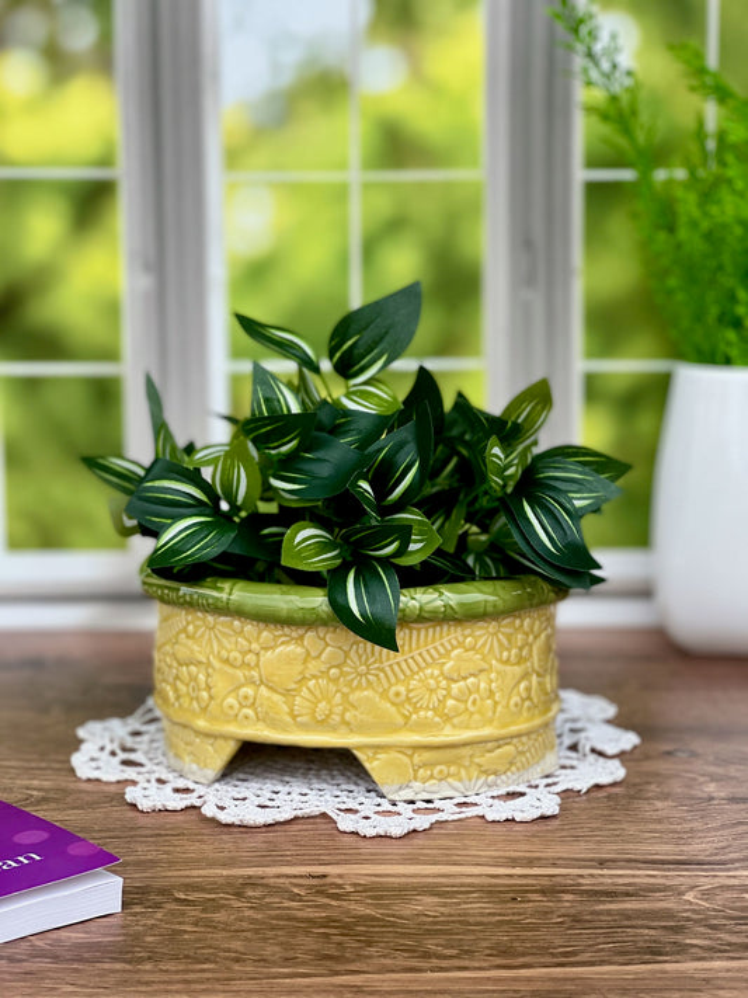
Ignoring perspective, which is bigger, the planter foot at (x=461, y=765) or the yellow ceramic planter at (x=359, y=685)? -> The yellow ceramic planter is the larger one.
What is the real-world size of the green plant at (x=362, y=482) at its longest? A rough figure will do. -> It's about 25 centimeters long.
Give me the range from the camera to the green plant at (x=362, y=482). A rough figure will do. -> It's roughly 94 centimeters from the lens.
